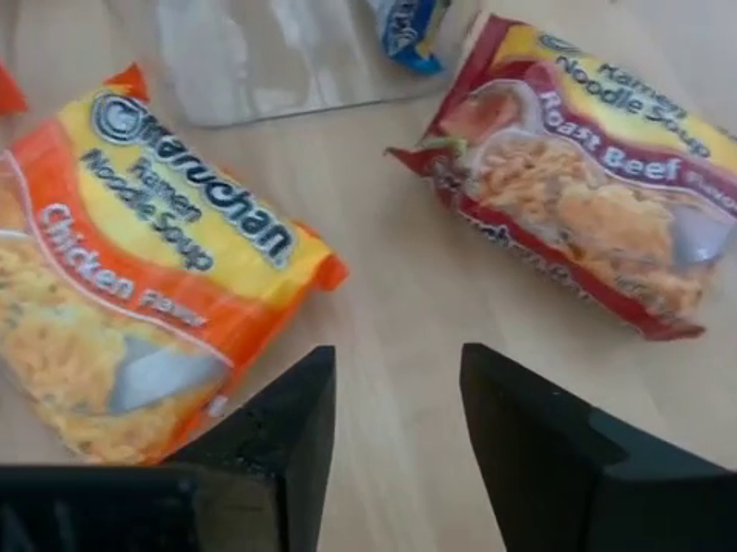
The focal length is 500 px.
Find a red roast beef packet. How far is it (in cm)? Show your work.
Location: (593, 169)
Edge pixels: (454, 85), (720, 255)
Span in pixels = √((720 − 454)² + (255 − 85)²) = 316 px
Physical span ≈ 11.9 cm
Distance from the camera = focal length × physical span / span in pixels = 500 × 11.9 / 316 = 18.8 cm
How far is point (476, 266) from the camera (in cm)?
20.5
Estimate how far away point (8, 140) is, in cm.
22.5
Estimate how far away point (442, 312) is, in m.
0.196
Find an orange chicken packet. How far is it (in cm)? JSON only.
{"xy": [117, 261], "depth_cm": 16.6}
